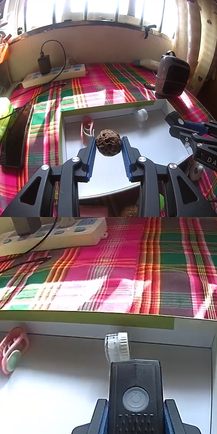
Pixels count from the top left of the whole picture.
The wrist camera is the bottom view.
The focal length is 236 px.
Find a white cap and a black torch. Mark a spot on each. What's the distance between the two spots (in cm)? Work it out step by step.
White cap: at (117, 346), depth ≈ 18.3 cm
Black torch: at (135, 423), depth ≈ 10.5 cm
Offset across the image ≈ 3.9 cm
Depth offset = 18.3 − 10.5 = 7.8 cm
Total distance = √(offset across the image² + depth offset²) = √(3.9² + 7.8²) = 8.7 cm
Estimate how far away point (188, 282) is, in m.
0.270
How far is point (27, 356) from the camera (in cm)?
21.8
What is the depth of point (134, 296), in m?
0.261
